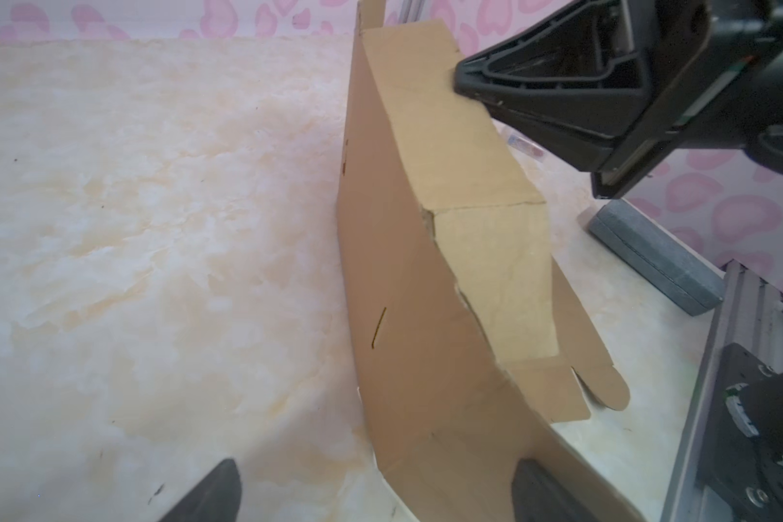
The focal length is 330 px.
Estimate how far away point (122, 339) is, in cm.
21.2
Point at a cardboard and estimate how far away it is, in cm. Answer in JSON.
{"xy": [457, 286], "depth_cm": 10.1}
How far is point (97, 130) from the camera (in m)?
0.308
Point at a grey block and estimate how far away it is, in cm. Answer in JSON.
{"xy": [648, 250], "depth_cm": 39.8}
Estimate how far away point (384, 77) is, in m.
0.166
